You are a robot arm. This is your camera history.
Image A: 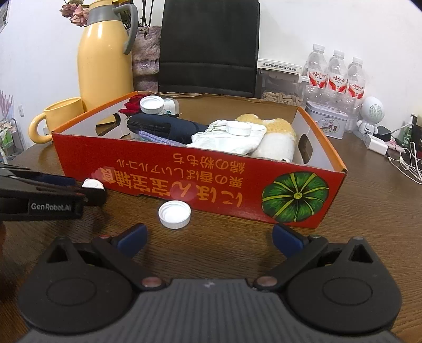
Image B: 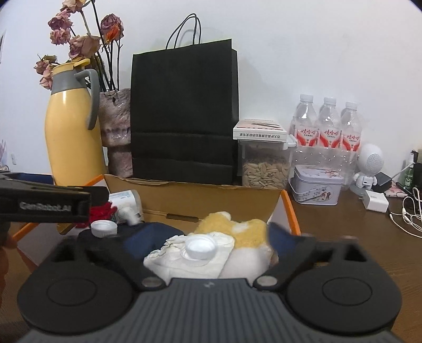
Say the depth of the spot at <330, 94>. 0.403 meters.
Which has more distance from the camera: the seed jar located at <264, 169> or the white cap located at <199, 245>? The seed jar.
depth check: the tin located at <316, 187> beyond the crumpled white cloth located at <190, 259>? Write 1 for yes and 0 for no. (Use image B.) 1
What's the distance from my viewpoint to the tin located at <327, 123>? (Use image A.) 0.395 meters.
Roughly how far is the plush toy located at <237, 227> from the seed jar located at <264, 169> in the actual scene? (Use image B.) 0.200 meters.
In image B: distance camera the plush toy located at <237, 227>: 0.226 meters.
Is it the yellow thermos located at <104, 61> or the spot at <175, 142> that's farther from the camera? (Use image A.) The yellow thermos located at <104, 61>.
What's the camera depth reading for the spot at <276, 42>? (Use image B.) 0.391 meters.
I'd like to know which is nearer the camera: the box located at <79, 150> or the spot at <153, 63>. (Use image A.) The box located at <79, 150>.
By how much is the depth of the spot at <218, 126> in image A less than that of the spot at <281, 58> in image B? 0.156 meters.
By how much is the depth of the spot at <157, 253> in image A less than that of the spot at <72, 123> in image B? 0.164 meters.
